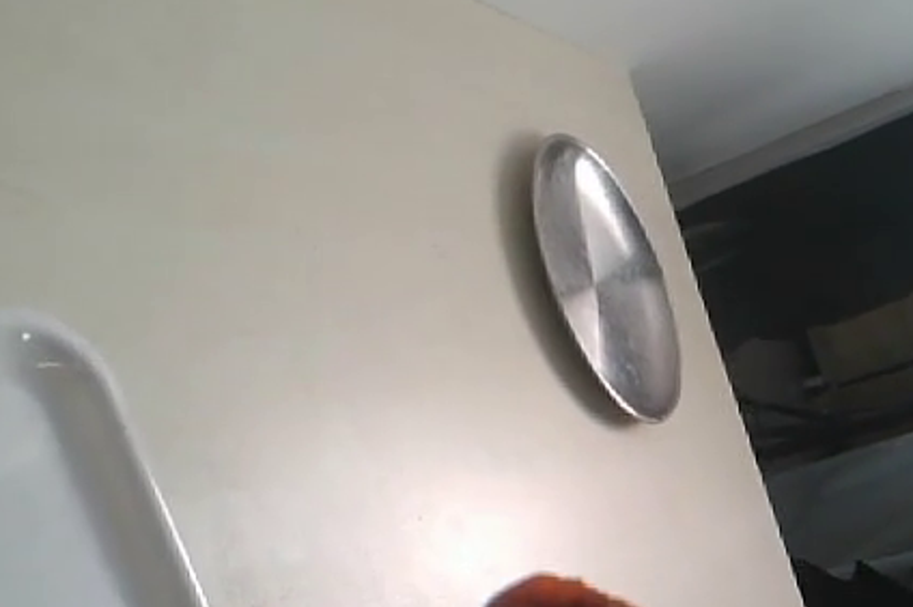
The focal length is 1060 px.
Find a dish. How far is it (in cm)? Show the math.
Pixel: (610, 278)
Edges: (552, 135), (658, 420)
Size in pixels = sqrt((658 - 552)^2 + (420 - 135)^2) = 304 px
Real size: about 19.6 cm
Distance from the camera = focal length * real size / size in pixels = 1060 * 19.6 / 304 = 68.3 cm
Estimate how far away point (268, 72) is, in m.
0.455
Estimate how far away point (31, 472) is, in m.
0.297
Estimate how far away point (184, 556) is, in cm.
32.6
